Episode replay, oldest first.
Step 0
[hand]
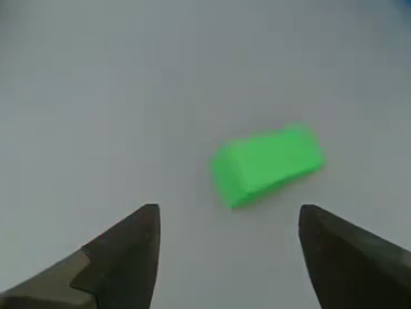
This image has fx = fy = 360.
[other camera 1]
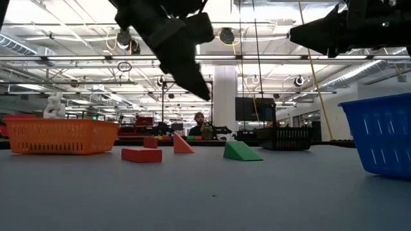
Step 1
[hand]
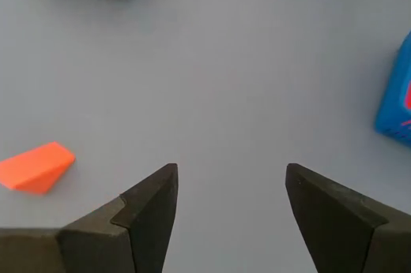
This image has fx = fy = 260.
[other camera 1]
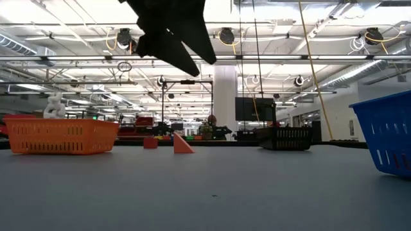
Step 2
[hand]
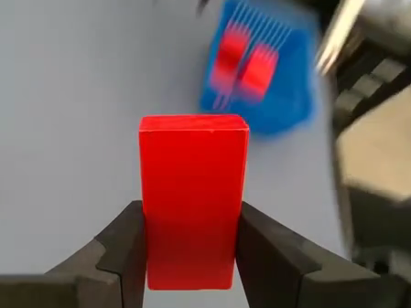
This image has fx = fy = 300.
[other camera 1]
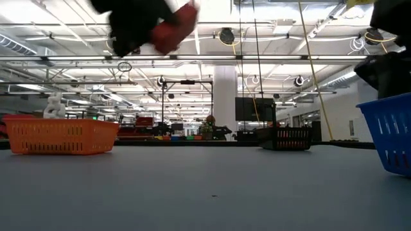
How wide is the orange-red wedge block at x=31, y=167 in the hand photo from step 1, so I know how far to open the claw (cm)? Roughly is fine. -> roughly 4 centimeters
